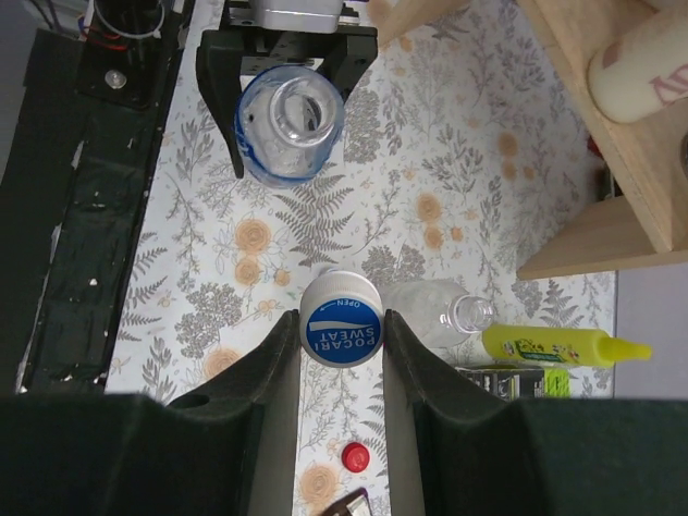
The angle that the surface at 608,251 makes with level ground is 89 deg.
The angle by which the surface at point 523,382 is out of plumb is 89 deg.
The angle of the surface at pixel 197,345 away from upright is 90 deg.
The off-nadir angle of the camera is 23 deg.
